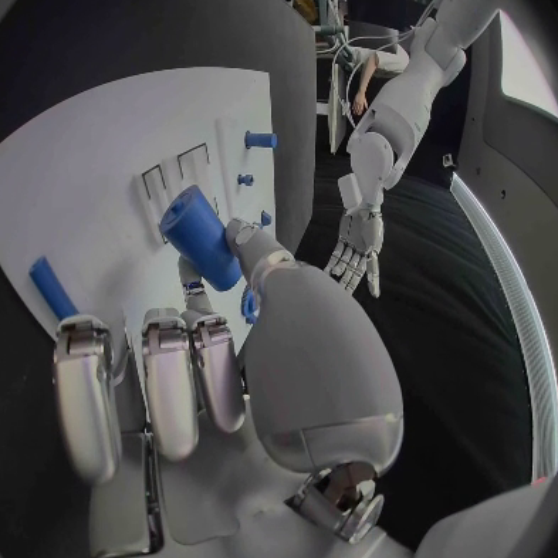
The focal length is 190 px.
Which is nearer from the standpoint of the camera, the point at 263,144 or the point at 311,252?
the point at 263,144

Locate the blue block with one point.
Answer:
(198,240)

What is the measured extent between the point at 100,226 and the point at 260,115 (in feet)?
0.892

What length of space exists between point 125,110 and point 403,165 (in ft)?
1.290

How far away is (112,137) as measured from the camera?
3.62 inches

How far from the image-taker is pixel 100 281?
10.6 cm

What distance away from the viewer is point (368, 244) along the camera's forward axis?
0.335 meters

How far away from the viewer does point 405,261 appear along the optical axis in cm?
123.2

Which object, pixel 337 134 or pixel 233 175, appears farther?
pixel 337 134

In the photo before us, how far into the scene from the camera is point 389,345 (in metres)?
0.832

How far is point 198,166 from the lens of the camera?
0.592ft

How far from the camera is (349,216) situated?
38.5cm

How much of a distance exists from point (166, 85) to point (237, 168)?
0.133m

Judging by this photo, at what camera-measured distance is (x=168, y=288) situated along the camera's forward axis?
0.178 m

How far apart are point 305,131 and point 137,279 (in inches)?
22.66

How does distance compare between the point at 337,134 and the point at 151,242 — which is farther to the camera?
the point at 337,134

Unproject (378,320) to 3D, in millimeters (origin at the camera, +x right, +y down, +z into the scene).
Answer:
(522, 165, 926)

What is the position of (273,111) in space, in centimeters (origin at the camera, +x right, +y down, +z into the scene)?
(-0.3, -25.9, 31.8)
